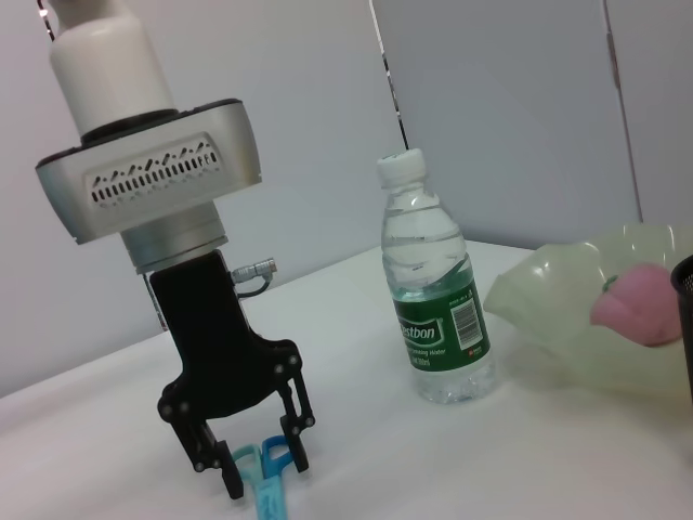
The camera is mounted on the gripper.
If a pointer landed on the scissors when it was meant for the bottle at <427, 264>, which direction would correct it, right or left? Right
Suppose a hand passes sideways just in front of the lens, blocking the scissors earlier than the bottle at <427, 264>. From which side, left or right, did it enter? Left
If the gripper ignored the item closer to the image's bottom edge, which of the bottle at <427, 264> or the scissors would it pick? The bottle
